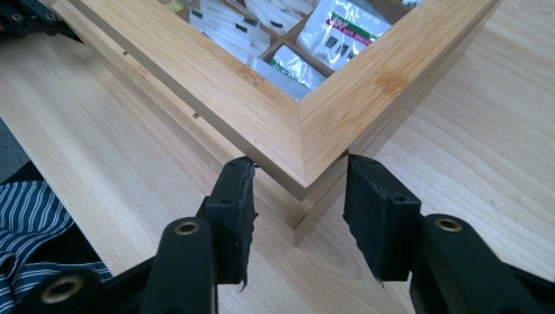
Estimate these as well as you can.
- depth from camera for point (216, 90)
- about 10 cm
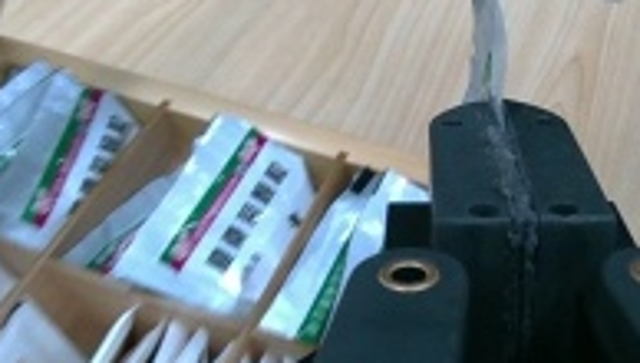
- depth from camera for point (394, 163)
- about 25 cm
